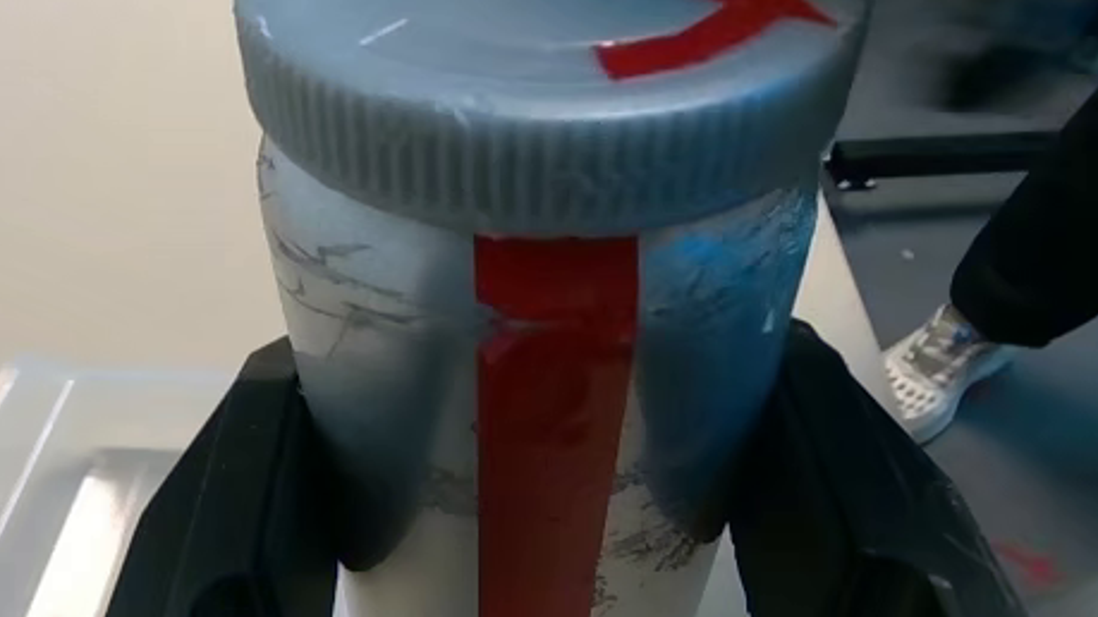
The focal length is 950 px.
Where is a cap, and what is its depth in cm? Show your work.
Position in the image: (498, 41)
Opposite edges: (240, 44), (859, 44)
Apparent span = 859 - 240 = 619 px
True span ≈ 4.6 cm
Distance from the camera = focal length · true span / apparent span = 950 · 4.6 / 619 = 7.1 cm
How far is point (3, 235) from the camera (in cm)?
36.3
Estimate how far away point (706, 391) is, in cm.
8.5
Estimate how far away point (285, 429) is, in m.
0.095
